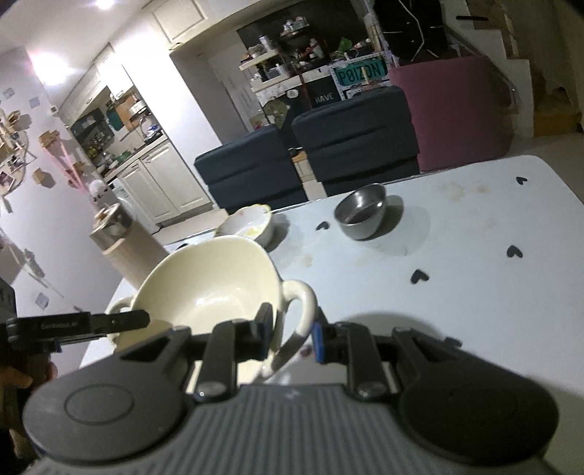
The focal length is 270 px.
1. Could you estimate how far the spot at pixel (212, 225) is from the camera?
229.5 cm
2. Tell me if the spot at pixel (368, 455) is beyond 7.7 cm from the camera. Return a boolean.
false
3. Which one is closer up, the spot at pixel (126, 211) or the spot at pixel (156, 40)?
the spot at pixel (126, 211)
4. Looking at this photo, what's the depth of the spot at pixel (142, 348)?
7.1 cm
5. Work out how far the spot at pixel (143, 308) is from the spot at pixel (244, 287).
9.8 cm
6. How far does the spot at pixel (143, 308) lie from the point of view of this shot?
21.3 cm
